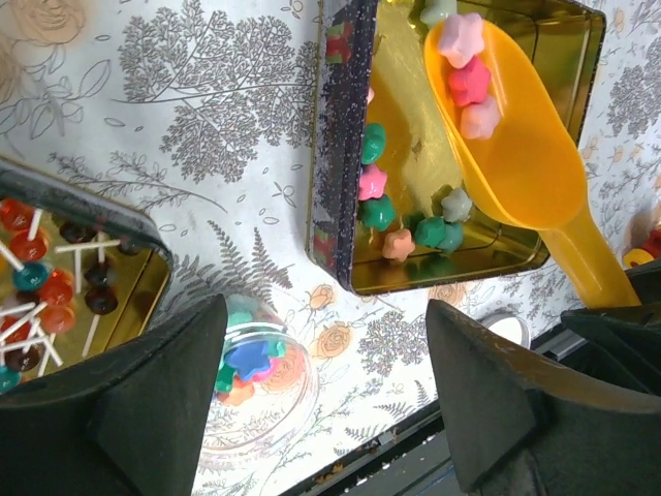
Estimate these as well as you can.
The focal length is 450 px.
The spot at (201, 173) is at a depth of 24.2cm.
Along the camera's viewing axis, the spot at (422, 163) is 30.4cm out.
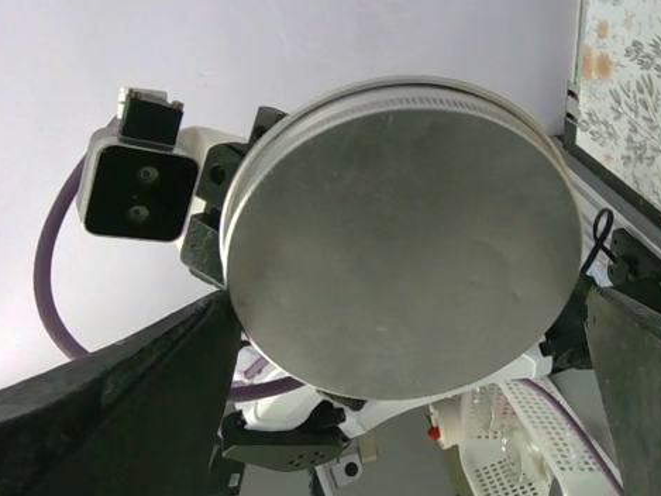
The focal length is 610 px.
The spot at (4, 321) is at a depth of 82.9cm.
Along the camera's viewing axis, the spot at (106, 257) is 79.4cm out.
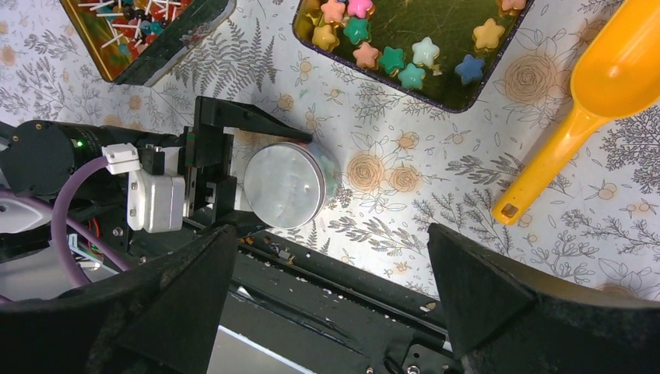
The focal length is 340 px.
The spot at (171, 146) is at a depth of 31.0cm.
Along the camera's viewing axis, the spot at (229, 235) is 14.2cm out.
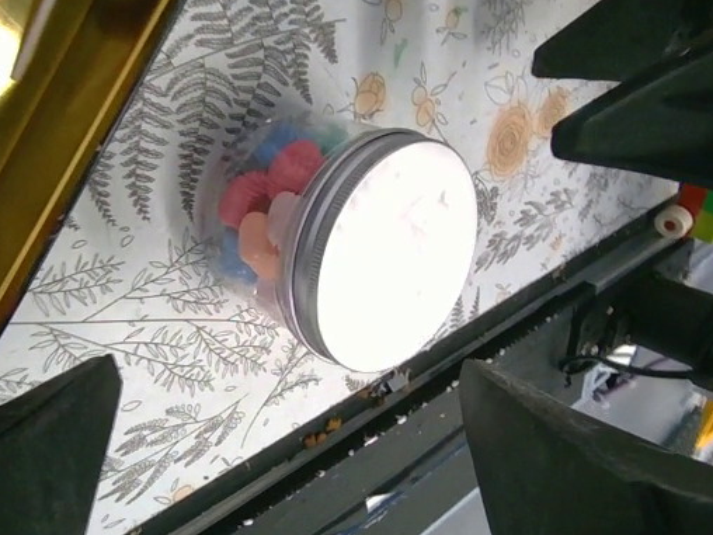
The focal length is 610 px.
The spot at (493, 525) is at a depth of 12.3cm.
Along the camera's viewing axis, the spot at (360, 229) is 18.6cm out.
